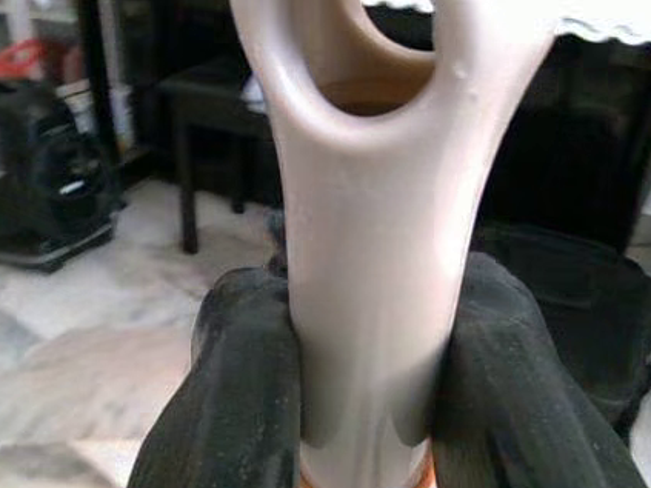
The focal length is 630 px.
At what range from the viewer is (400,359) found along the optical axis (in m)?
0.076

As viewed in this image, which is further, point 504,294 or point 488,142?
point 504,294

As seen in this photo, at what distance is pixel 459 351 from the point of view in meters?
0.078

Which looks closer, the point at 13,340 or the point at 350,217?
the point at 350,217

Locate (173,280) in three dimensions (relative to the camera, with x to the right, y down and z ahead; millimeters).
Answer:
(-331, 80, 1356)

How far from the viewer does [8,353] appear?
113.4cm

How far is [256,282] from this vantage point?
88 millimetres

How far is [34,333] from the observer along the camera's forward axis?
1185 mm

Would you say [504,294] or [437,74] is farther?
[504,294]

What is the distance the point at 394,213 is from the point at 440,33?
18 mm

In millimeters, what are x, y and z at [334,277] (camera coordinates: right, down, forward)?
(1, 4, 71)

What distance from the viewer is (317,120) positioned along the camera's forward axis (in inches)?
2.47

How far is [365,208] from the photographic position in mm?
65

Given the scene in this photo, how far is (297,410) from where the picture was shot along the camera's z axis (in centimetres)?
7.0

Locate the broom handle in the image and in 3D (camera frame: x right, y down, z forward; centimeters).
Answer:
(365, 205), at (0.4, -0.4, 6.5)

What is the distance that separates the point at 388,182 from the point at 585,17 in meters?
1.075

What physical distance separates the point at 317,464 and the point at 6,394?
3.669 ft

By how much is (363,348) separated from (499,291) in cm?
2.5
